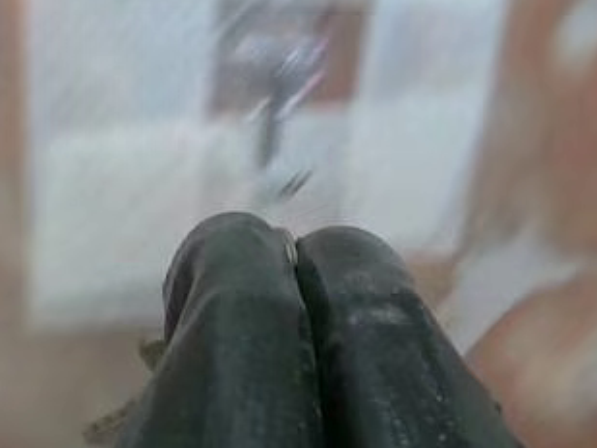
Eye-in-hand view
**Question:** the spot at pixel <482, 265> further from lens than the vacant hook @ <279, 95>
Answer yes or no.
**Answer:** Yes.

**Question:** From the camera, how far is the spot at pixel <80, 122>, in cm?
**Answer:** 12.6

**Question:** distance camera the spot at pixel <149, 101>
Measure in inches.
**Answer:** 5.1

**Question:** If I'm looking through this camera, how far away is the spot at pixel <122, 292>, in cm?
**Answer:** 14.5

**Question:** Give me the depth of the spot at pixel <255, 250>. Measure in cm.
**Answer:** 8.2

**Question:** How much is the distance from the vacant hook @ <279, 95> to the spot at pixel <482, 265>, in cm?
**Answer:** 7.8

